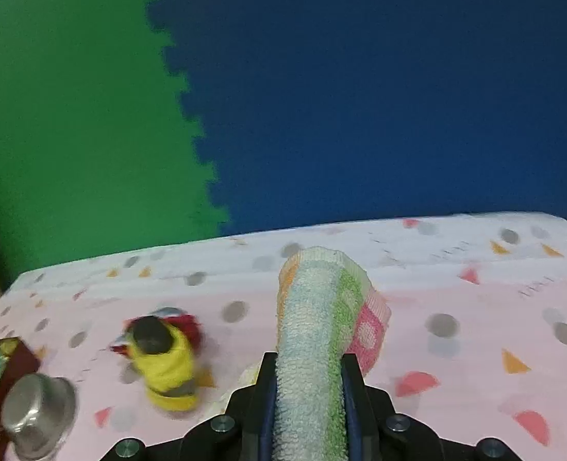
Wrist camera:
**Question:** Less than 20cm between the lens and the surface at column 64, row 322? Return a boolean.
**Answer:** False

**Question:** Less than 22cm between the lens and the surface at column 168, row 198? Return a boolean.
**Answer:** False

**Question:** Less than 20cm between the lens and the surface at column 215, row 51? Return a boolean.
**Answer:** False

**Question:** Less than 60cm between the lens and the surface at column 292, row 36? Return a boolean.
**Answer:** True

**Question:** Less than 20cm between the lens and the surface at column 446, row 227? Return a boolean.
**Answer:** False

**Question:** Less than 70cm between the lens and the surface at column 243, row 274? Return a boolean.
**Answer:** True

